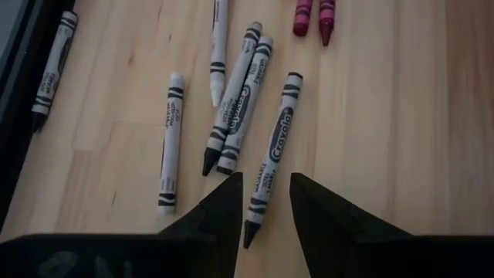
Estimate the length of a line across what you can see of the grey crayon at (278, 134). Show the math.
Real size ≈ 9.1 cm
Edges: (246, 248), (296, 73)
Size in pixels = √((296 - 246)² + (248 - 73)²) = 182 px
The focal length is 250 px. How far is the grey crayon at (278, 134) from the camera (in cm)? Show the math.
Distance from the camera = focal length × real size / size in pixels = 250 × 9.1 / 182 = 12.5 cm
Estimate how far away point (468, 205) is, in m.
0.11
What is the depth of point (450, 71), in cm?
12.0
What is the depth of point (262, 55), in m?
0.14
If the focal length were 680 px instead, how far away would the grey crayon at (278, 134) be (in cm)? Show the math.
Distance from the camera = focal length × real size / size in pixels = 680 × 9.1 / 182 = 34.0 cm
